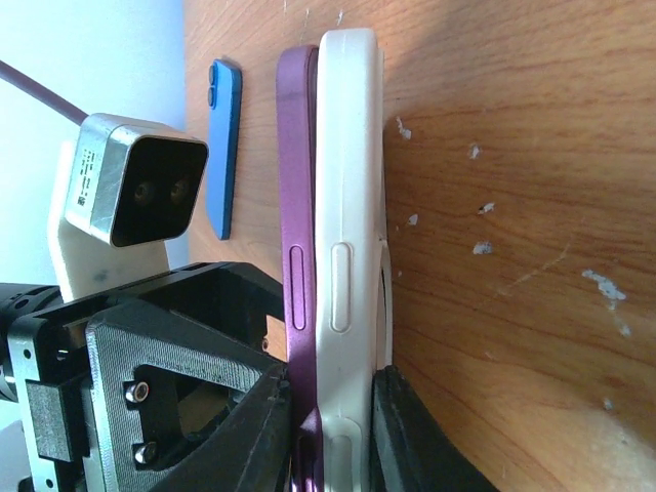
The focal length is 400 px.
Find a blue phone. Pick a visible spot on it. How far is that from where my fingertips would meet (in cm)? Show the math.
Where the fingertips would meet: at (333, 380), depth ≈ 9.6 cm
Blue phone: at (223, 94), depth ≈ 31.7 cm
Ahead = object depth - fingertip depth = 31.7 - 9.6 = 22.1 cm
Right of the fingertips ≈ -8.4 cm
Down from the fingertips ≈ -15.1 cm
Distance = √(ahead² + right² + down²) = √(22.1² + (-8.4)² + (-15.1)²) = 28.1 cm
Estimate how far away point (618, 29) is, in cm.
7.9
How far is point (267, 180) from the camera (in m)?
0.265
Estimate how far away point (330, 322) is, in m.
0.077
